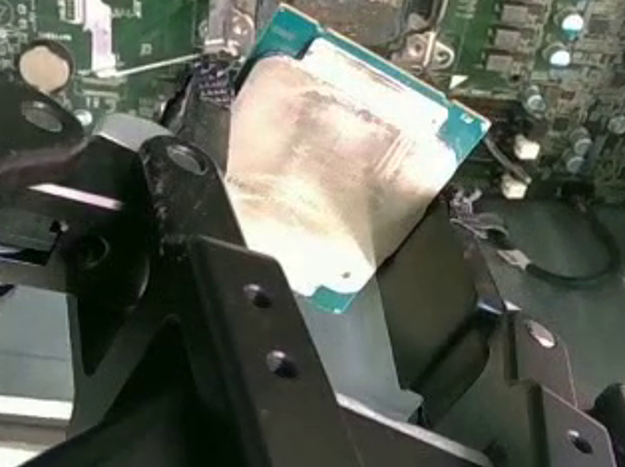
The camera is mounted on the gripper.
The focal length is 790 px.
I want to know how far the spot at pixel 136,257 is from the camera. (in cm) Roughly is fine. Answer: 11
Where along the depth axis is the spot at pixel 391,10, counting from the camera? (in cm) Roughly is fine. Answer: 30
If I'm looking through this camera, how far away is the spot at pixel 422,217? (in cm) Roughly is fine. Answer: 15
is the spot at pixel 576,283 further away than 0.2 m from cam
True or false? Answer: true
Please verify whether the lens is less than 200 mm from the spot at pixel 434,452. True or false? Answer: true
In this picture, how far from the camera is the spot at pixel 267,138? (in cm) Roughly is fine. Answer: 14
